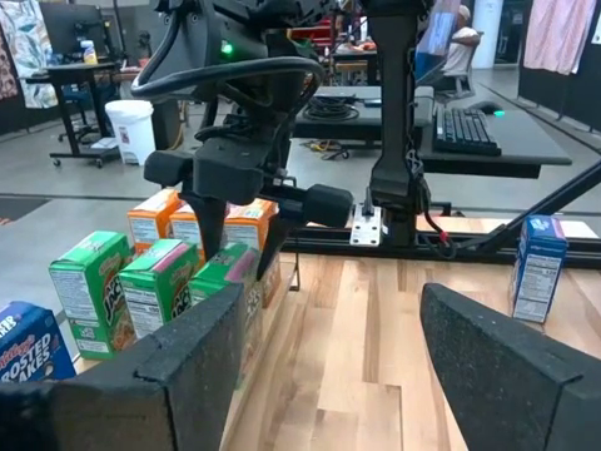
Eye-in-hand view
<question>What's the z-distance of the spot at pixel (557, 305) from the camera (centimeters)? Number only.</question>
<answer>57</answer>
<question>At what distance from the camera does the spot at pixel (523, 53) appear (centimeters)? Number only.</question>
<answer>564</answer>
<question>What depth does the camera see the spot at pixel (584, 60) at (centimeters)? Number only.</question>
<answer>464</answer>
